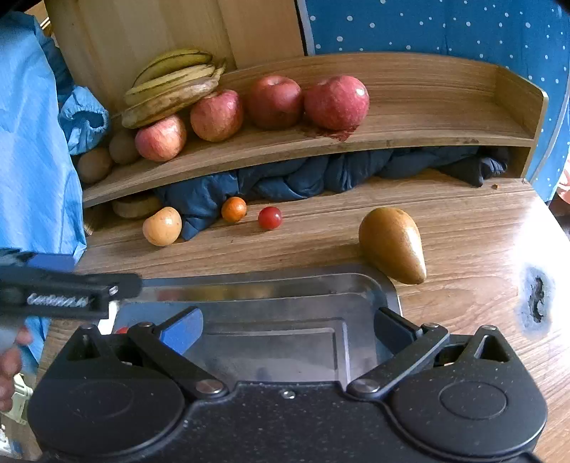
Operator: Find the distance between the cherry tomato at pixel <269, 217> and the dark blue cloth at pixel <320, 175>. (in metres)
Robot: 0.077 metres.
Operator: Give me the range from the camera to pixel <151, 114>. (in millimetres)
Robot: 235 millimetres.
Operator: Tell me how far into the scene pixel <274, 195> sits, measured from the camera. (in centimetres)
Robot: 30.1 centimetres.
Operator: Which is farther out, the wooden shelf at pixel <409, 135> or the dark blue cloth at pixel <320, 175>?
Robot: The dark blue cloth.
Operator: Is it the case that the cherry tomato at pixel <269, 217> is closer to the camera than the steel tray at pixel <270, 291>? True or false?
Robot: False.
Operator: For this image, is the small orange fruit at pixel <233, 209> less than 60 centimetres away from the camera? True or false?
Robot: True.
